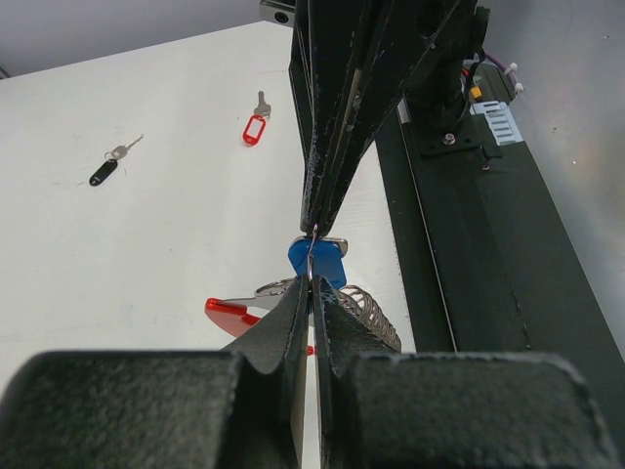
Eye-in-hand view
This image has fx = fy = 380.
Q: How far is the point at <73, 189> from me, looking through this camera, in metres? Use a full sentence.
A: The point at <73, 189> sits 0.532 m from the camera.
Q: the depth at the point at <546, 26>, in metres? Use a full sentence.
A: The camera is separated from the point at <546, 26> by 0.515 m.
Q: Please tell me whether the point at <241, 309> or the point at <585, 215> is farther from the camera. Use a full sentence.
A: Between the point at <585, 215> and the point at <241, 309>, the one that lies farther from the camera is the point at <585, 215>.
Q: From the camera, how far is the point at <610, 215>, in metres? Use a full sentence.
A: The camera is separated from the point at <610, 215> by 0.379 m.
